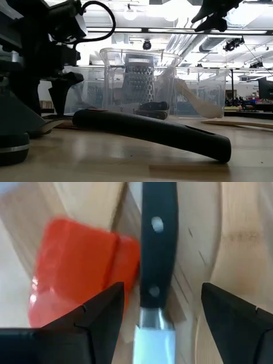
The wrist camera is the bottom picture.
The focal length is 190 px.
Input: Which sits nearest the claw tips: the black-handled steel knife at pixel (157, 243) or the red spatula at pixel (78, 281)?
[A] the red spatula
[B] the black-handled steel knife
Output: B
